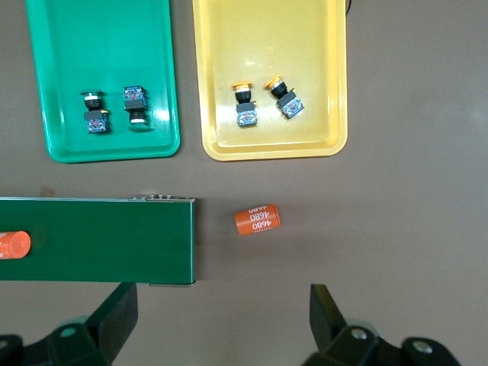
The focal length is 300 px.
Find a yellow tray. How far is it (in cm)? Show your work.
Pixel: (267, 46)
Endpoints: (198, 81), (346, 78)
Size in pixels = sqrt((346 - 198)^2 + (81 - 78)^2) = 148 px
Actual size ≈ 26.9 cm
Depth = focal length * actual size / size in pixels = 300 * 26.9 / 148 = 54.5 cm
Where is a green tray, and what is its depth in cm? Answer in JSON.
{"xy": [106, 54], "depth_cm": 55.0}
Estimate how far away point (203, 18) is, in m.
0.524
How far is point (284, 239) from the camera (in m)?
0.587
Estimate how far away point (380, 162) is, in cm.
56.6
